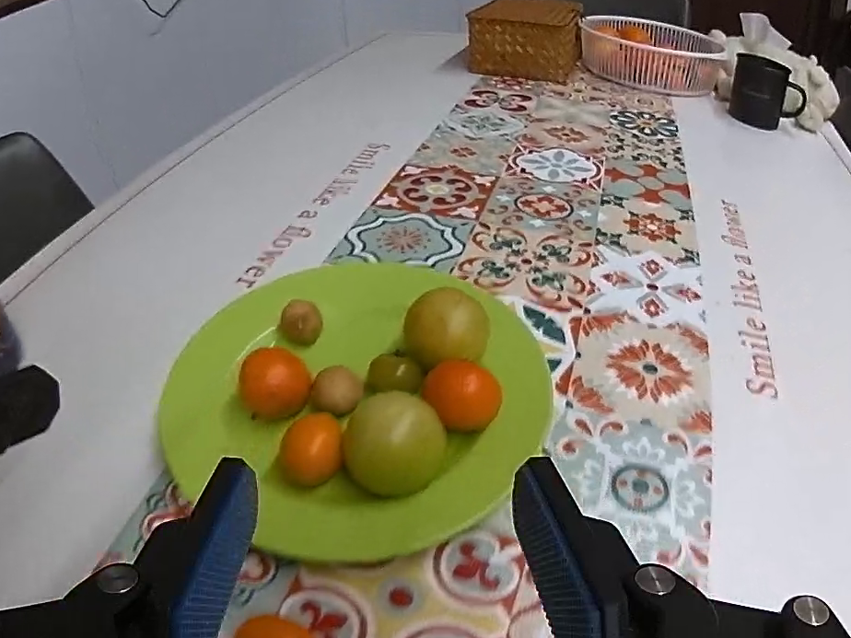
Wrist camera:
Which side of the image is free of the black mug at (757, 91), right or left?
left

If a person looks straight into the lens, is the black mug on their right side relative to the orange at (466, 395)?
no

